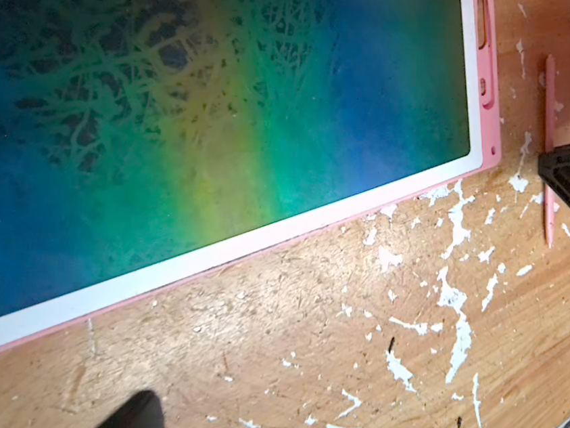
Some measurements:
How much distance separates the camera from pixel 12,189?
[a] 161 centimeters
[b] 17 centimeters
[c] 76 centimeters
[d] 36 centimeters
[b] 17 centimeters
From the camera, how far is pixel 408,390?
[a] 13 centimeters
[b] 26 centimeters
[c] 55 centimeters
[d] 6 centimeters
[b] 26 centimeters
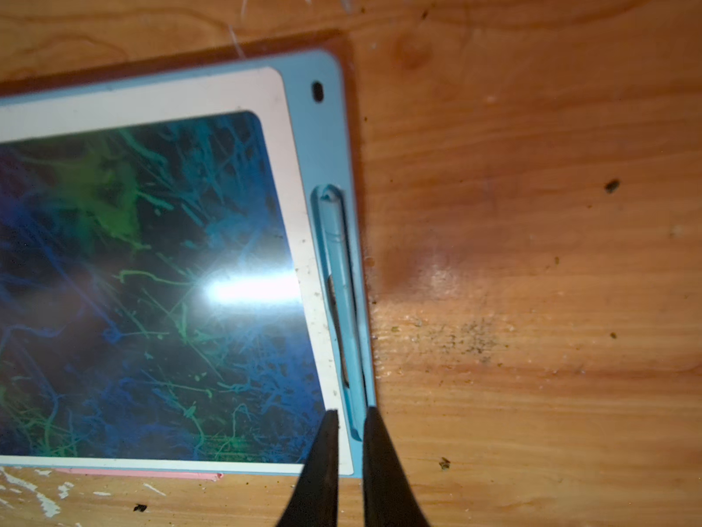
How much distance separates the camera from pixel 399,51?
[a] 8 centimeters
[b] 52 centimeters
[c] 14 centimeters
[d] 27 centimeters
[a] 8 centimeters
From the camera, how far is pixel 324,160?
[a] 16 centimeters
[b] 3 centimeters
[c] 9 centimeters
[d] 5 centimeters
[c] 9 centimeters
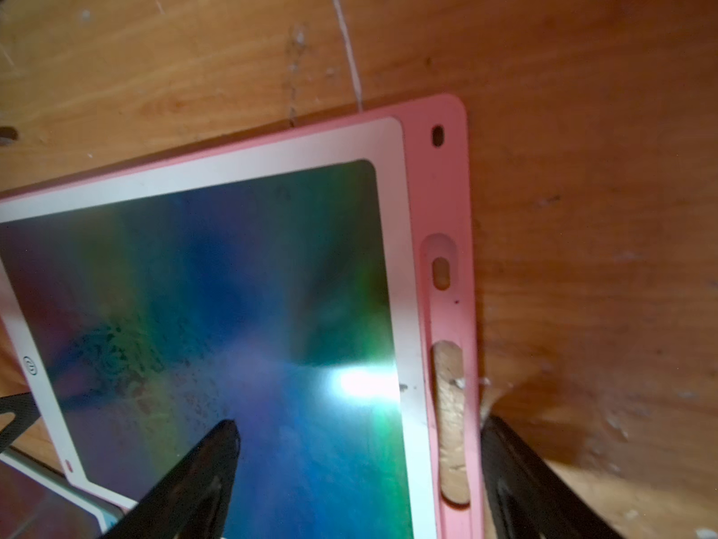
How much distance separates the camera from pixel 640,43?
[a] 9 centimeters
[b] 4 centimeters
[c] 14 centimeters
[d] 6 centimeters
[d] 6 centimeters
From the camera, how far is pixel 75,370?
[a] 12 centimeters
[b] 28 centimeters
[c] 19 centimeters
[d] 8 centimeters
[c] 19 centimeters
